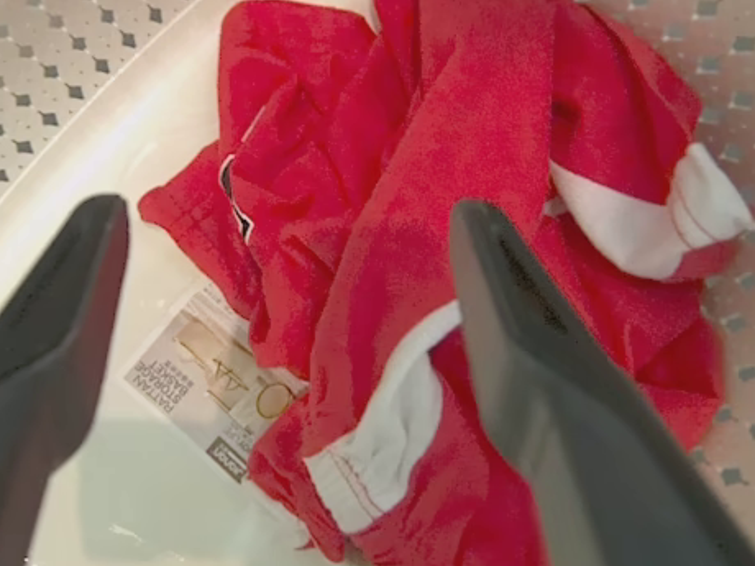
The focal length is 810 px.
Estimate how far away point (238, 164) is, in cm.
25.0
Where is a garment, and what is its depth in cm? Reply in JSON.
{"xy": [503, 102], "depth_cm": 22.0}
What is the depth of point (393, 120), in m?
0.247
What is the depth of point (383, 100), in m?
0.247
